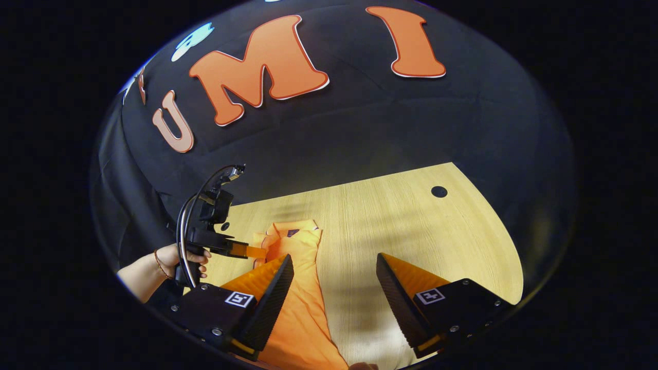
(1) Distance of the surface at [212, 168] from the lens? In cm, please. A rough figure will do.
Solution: Around 53 centimeters.
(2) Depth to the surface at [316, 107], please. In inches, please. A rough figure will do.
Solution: Around 14 inches.
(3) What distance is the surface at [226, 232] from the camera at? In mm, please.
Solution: Around 590 millimeters.
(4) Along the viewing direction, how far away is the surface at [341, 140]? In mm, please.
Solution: Around 445 millimeters.
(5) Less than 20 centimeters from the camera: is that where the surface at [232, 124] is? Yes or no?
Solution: No.
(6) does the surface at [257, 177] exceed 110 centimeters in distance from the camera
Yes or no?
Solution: No.
